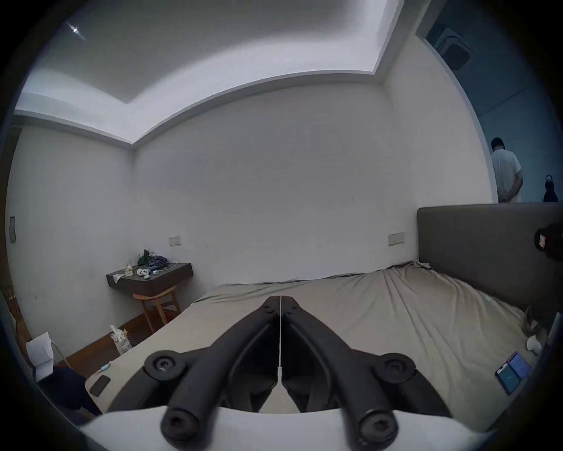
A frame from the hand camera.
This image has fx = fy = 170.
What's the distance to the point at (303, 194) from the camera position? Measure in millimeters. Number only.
1377

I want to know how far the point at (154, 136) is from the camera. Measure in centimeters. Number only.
153.6

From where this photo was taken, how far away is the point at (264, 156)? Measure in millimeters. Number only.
1398

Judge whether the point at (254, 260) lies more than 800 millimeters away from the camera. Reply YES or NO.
YES

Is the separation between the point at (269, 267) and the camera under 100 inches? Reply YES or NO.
YES

